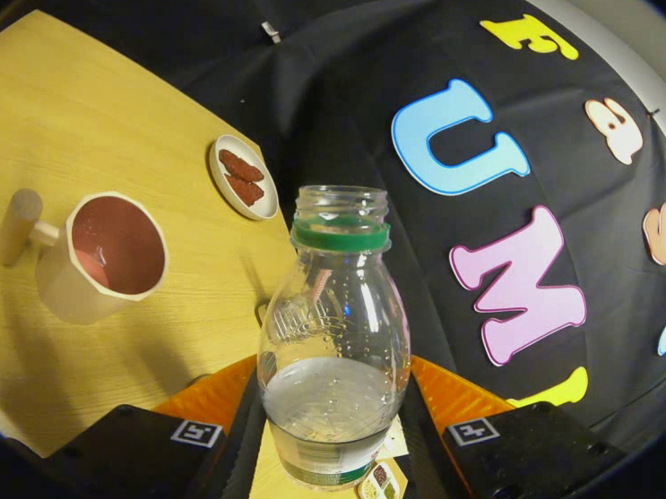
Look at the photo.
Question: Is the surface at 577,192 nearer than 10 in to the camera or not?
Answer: no

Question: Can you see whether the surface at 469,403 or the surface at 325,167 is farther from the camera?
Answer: Between the surface at 469,403 and the surface at 325,167, the object deeper in the scene is the surface at 325,167.

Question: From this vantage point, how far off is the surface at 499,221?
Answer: In this image, the depth of the surface at 499,221 is roughly 22.7 in.

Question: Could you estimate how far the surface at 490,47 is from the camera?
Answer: From the viewpoint of this photo, the surface at 490,47 is 22.7 in away.

